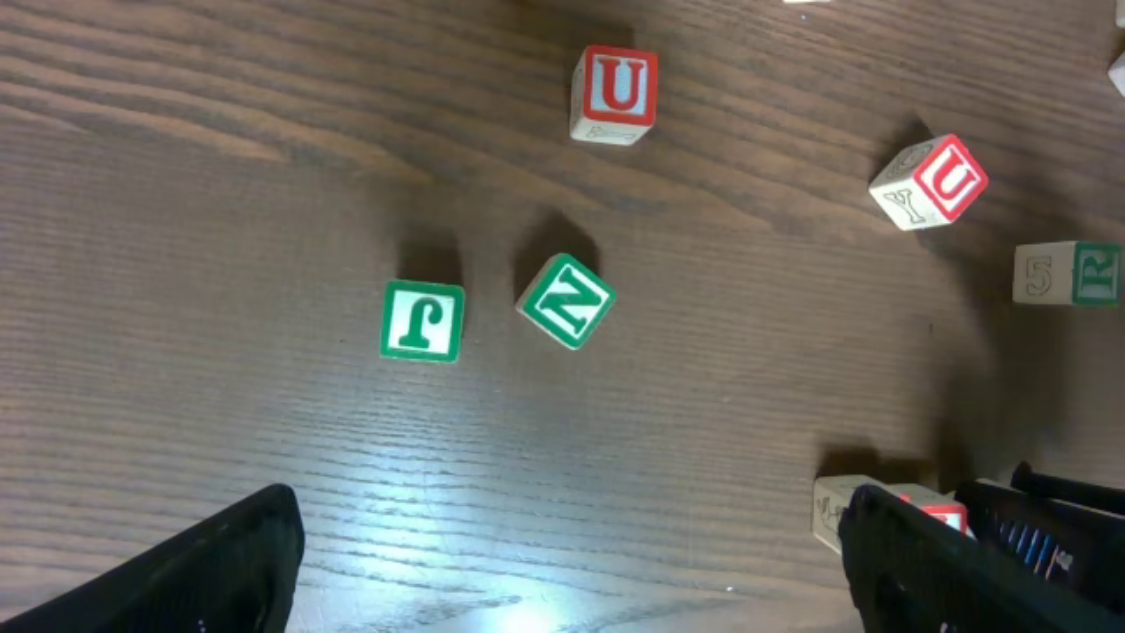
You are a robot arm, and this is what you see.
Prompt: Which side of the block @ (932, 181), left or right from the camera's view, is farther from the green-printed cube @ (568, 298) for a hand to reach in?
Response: right

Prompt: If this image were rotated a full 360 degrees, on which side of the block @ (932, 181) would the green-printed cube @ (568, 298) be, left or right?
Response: left

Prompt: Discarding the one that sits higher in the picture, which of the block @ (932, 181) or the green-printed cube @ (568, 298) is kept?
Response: the green-printed cube

